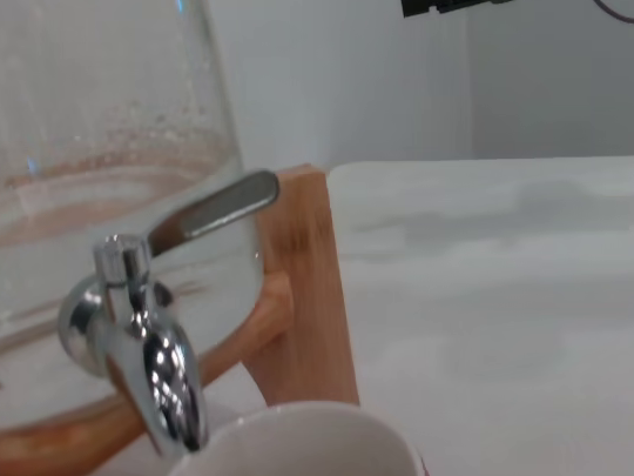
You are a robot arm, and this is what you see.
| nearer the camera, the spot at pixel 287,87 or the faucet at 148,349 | faucet at 148,349 |
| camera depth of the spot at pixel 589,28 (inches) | 43.3 |
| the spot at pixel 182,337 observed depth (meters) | 0.192 |
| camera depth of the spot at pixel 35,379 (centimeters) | 22.2 |
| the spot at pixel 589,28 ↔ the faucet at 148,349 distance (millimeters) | 1080 |
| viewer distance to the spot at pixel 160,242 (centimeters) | 19.2 |
